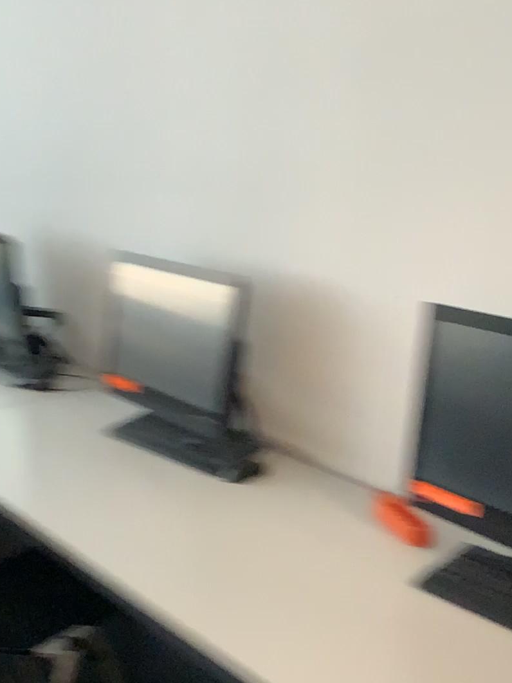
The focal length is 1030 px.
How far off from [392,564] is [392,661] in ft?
1.20

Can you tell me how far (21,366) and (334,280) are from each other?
1421mm

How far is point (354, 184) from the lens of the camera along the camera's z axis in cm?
239

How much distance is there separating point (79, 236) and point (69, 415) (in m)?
0.89

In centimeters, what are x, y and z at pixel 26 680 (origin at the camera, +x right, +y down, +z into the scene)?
(-66, 97, 287)

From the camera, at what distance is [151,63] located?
3063 millimetres

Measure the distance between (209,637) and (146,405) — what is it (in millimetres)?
1244

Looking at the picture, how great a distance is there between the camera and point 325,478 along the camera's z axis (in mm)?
2441

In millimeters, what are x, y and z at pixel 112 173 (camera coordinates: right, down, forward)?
(-459, -532, 3348)

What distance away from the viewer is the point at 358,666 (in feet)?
5.22

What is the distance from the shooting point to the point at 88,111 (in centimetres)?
343

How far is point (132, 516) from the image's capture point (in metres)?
2.21

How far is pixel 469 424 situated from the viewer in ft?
6.56

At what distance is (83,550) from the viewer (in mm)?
2101

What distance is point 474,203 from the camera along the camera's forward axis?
2093mm

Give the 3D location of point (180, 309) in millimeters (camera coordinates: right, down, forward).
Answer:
(-197, -82, 2687)
